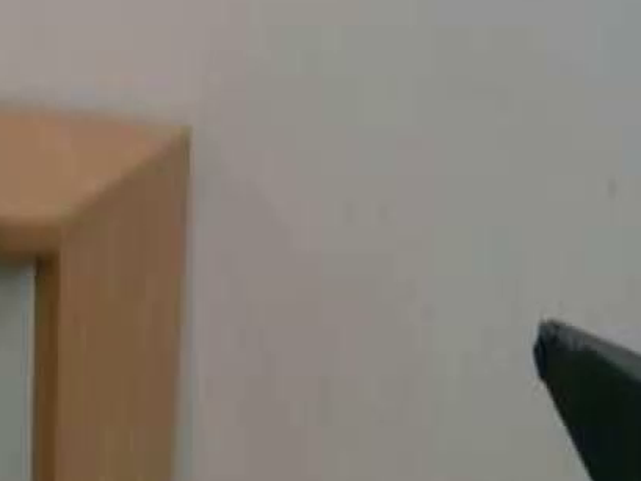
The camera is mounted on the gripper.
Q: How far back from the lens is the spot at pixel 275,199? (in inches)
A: I'd say 27.5 in.
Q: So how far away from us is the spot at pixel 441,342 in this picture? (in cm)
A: Roughly 72.0 cm.
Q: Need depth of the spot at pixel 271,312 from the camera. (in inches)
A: About 28.4 in.
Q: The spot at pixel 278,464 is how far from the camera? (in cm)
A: The camera is 75.2 cm from the spot at pixel 278,464.
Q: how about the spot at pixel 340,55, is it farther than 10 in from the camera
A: Yes.
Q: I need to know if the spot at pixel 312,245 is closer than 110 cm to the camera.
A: Yes.
